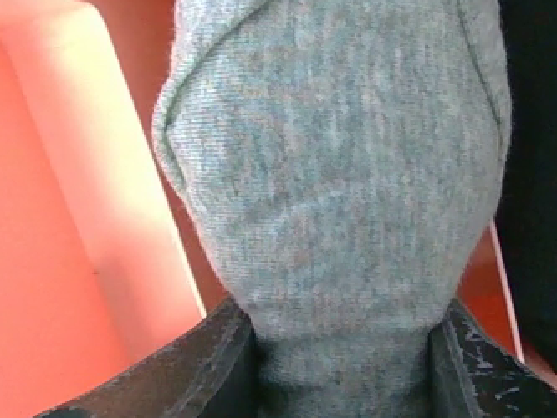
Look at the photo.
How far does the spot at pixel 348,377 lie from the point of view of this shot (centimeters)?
9.3
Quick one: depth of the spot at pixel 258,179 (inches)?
4.1
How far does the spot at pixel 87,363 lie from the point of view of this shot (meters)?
0.219
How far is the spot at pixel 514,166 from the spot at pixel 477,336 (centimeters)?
5.1
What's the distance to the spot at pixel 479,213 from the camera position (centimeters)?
11.0
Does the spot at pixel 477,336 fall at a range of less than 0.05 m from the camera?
No
